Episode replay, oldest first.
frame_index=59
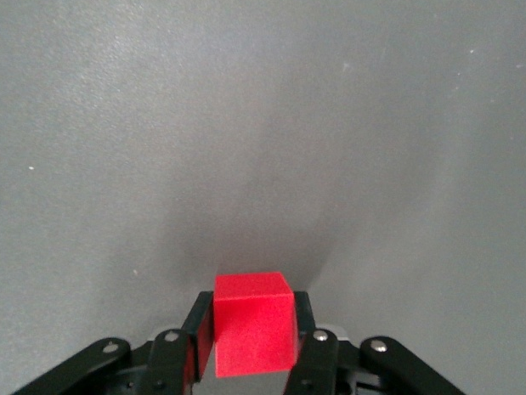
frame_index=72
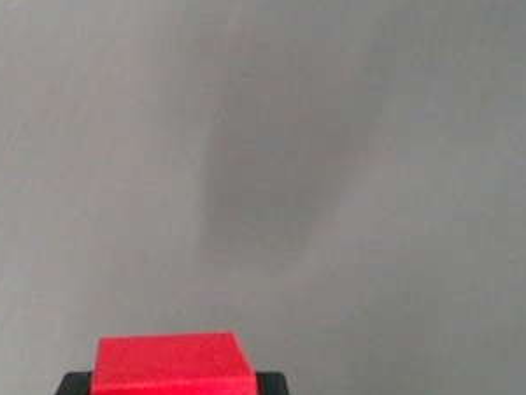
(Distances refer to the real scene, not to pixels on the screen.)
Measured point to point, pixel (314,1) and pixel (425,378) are 15 centimetres apart.
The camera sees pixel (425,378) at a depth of 27 centimetres.
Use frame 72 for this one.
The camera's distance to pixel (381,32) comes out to 25 centimetres.
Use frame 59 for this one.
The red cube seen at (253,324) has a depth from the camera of 14 centimetres.
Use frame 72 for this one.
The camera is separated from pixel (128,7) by 24 centimetres.
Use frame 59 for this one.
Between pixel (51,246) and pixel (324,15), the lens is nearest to pixel (51,246).
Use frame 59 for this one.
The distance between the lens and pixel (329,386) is 8 centimetres.
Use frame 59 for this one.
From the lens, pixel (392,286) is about 19 centimetres away.
